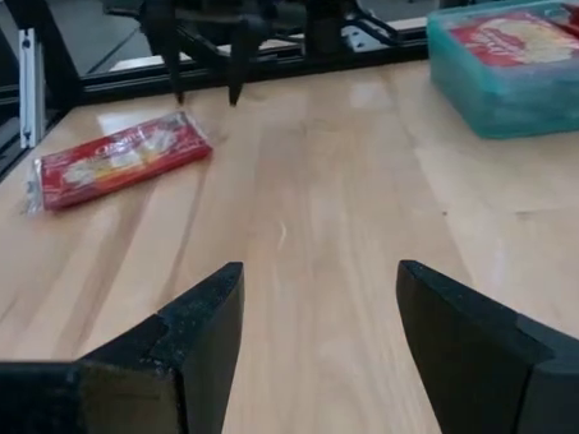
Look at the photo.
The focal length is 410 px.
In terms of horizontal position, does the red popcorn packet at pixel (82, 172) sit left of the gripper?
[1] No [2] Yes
[2] Yes

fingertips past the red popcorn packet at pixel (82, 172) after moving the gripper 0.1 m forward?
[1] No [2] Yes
[1] No

